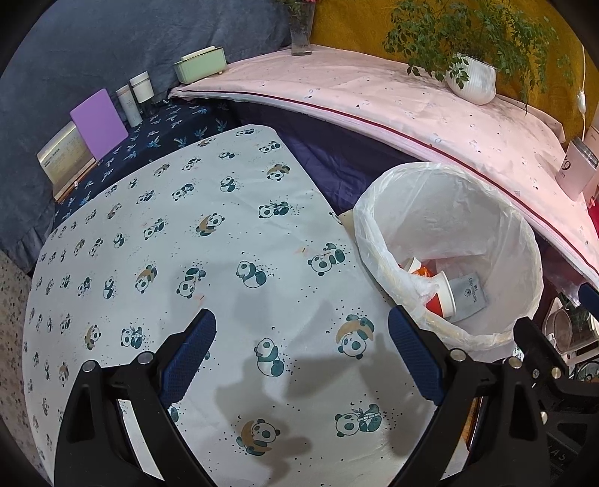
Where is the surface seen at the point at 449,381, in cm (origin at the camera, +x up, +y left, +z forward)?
(-4.7, -5.1, 5.6)

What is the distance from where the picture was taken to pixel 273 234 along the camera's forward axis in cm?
23.8

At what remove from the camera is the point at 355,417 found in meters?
0.133

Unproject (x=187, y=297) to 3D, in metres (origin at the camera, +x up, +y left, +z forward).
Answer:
(-0.053, 0.111, 0.203)

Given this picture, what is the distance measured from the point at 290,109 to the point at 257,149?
138 millimetres

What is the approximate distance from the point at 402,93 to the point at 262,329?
21.31 inches

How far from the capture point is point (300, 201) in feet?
0.874

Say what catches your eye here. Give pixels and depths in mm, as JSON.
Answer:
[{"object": "panda cloth", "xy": [187, 232], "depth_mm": 253}]

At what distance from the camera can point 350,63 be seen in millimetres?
612

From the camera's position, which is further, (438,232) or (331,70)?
(331,70)

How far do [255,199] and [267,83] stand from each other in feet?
1.184

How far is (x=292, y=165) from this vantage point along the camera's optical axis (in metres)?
0.311

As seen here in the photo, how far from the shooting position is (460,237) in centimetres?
32.1

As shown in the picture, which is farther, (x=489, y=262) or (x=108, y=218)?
(x=108, y=218)

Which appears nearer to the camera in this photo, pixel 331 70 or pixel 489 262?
pixel 489 262

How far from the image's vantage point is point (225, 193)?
0.286 metres

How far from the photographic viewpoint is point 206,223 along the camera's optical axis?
0.847 feet

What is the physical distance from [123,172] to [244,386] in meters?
0.637
